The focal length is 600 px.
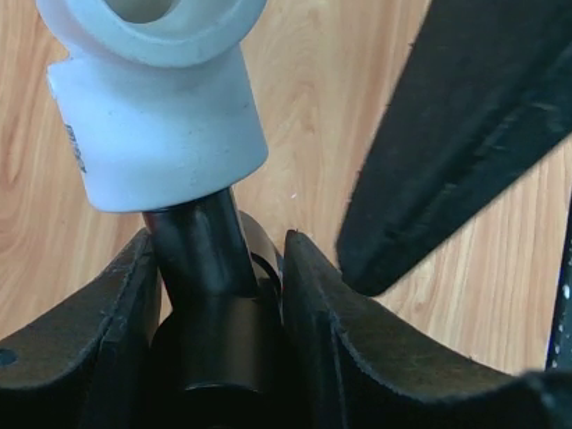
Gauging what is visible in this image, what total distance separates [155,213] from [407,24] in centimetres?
31.8

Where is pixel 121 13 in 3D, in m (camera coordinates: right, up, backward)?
(-0.028, 0.034, -0.098)

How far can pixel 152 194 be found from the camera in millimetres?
103

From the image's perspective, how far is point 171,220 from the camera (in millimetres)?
110

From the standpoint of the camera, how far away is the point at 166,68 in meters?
0.097

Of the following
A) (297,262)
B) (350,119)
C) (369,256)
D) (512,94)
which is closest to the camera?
(512,94)

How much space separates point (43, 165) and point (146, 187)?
33.2cm

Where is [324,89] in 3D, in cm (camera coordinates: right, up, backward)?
(2.4, 8.1, -38.8)

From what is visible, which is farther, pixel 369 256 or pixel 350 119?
pixel 350 119

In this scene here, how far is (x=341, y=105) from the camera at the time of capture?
0.386 meters

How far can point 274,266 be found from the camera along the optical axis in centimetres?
13.3

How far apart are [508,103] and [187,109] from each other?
55mm

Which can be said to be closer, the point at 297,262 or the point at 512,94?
the point at 512,94

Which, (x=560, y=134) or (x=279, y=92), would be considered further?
(x=279, y=92)

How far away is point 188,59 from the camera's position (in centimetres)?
9.2

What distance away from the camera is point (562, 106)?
0.200 feet

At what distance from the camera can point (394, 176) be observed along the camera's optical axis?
0.262 ft

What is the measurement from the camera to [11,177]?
40.3 centimetres

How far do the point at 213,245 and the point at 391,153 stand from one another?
0.145 feet

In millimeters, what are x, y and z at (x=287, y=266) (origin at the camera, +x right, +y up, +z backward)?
(0, -11, -130)

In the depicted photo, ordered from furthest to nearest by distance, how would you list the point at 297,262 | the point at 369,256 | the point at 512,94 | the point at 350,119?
the point at 350,119
the point at 297,262
the point at 369,256
the point at 512,94

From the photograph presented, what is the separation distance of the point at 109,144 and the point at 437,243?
57 millimetres

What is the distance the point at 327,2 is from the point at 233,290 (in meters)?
0.326
